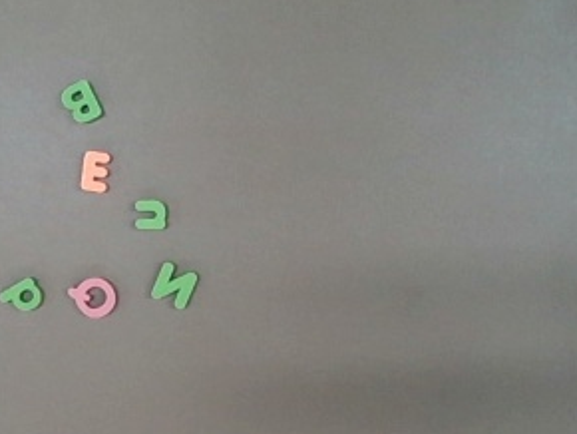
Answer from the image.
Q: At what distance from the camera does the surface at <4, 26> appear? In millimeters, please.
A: 599 mm
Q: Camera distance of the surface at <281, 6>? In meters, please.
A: 0.63 m
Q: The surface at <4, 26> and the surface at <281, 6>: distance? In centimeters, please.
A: 22 cm
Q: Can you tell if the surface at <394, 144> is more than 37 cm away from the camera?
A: Yep
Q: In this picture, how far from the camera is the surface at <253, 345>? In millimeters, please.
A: 630 mm
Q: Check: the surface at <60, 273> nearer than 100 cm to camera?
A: Yep
